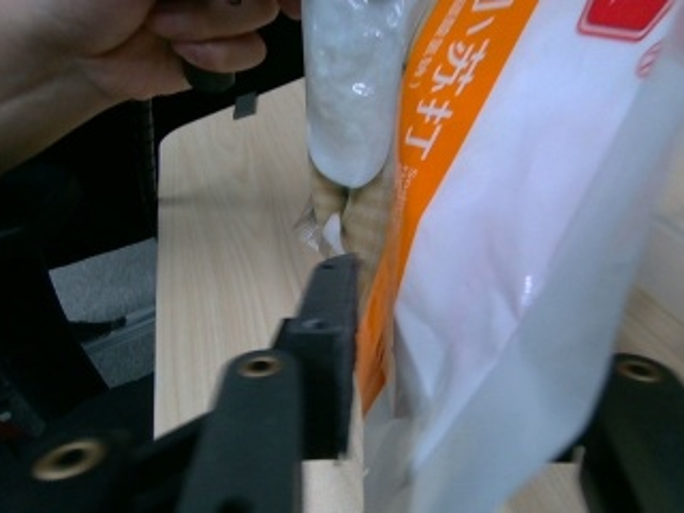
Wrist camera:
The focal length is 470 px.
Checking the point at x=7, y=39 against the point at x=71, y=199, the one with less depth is the point at x=7, y=39.
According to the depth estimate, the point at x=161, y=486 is 2.5 inches from the camera.
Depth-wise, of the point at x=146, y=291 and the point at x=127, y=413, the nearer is the point at x=127, y=413.
